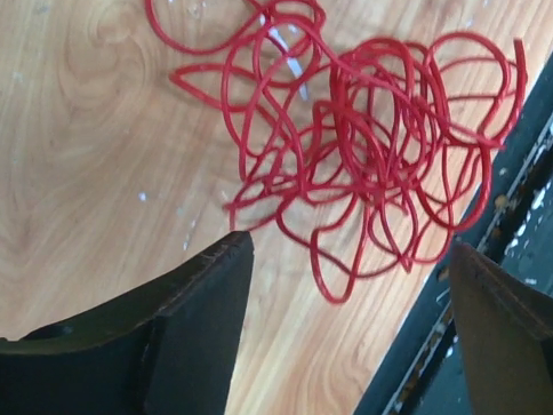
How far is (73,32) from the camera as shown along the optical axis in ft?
0.536

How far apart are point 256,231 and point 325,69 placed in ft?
0.234

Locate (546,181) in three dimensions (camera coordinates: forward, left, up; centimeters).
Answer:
(23.6, -13.9, 1.3)

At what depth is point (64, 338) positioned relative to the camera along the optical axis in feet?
0.246

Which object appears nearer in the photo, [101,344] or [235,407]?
[101,344]

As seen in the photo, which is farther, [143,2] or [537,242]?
[537,242]

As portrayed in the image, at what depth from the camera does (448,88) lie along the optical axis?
199 millimetres

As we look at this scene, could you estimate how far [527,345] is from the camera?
0.253 feet

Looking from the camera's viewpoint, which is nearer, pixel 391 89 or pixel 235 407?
pixel 391 89

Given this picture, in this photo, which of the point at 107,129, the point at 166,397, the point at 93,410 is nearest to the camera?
the point at 93,410

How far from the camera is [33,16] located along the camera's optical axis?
160 mm

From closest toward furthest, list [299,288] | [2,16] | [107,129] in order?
[2,16]
[107,129]
[299,288]

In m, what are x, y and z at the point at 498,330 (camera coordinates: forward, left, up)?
(0.093, -0.044, -0.025)

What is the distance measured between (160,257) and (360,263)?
0.086 meters

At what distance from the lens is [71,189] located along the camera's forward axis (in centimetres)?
18.4

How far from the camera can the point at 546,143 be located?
0.756 ft

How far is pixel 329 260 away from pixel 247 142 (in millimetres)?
67

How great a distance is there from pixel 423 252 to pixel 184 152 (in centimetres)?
12.1

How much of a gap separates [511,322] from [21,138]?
0.524 ft

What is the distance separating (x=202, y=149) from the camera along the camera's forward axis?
18.8 cm

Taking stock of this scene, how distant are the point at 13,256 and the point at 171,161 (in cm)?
6.4

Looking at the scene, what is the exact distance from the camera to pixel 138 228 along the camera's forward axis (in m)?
0.196

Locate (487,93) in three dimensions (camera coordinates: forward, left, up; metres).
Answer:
(0.204, -0.093, 0.050)
